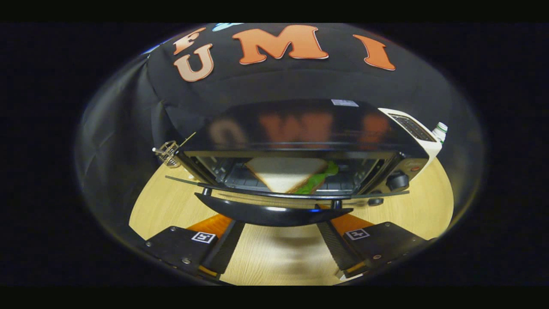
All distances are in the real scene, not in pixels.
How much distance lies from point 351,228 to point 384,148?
11.2cm

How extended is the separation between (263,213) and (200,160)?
0.188 m

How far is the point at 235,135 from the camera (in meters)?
0.199

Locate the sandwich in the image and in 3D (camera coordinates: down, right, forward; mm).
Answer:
[286,175], at (32, 14, 252)

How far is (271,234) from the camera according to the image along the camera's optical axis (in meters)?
0.252

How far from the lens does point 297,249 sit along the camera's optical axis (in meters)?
0.218

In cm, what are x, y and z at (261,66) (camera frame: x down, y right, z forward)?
(-48.4, -7.7, 49.8)

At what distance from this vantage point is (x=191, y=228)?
8.6 centimetres

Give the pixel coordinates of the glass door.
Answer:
(188, 180)

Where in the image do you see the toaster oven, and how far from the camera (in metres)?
[300, 141], 0.163 metres

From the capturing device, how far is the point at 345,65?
0.415m

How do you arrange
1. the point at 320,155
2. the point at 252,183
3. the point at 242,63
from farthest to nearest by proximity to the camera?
the point at 242,63 → the point at 252,183 → the point at 320,155

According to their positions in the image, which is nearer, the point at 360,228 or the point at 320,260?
the point at 360,228

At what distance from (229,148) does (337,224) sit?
15.5cm

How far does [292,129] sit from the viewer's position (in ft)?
0.620

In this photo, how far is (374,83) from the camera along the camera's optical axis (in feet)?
1.432

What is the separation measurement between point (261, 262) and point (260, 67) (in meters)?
0.776

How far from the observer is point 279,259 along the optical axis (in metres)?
0.205

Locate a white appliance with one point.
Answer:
(422, 133)

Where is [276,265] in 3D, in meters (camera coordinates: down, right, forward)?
(0.231, -0.004, 0.195)

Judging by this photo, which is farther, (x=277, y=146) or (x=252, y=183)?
(x=252, y=183)
